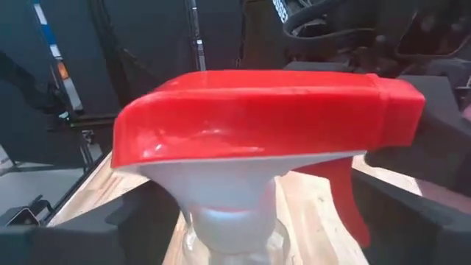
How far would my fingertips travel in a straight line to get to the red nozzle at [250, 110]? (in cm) 5.5
